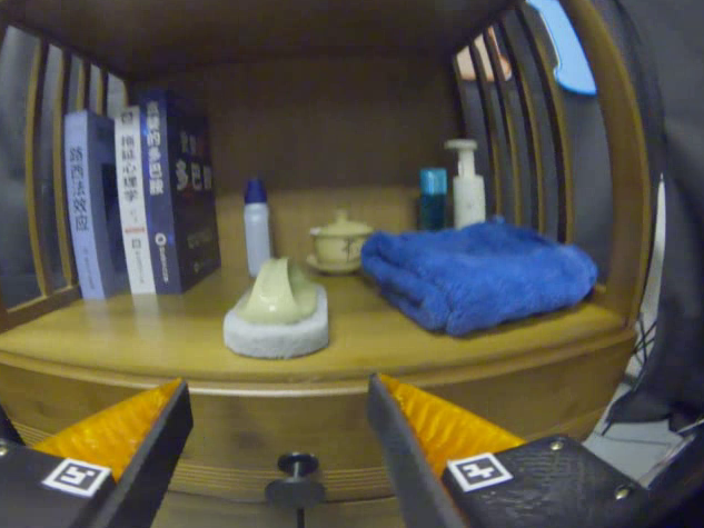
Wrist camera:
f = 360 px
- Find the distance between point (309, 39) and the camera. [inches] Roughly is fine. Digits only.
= 16
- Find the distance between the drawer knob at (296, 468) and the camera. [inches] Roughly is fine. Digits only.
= 8
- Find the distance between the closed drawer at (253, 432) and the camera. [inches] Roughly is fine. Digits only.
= 8
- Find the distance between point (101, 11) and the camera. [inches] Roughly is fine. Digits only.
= 8
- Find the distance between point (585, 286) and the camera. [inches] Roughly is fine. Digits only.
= 11
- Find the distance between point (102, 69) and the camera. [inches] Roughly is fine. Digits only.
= 14
